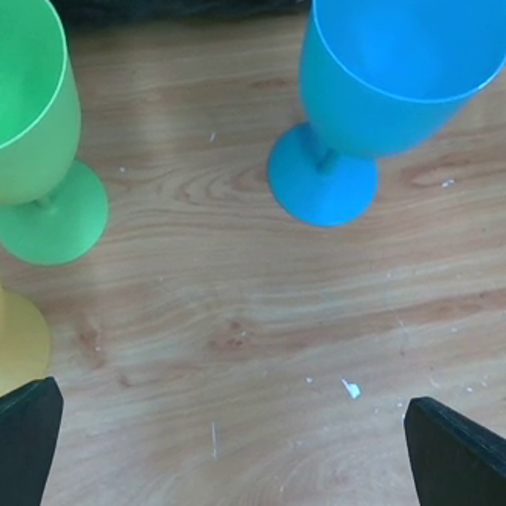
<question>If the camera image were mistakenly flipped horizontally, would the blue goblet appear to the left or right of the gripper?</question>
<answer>left</answer>
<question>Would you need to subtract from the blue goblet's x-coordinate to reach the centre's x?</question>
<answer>yes</answer>
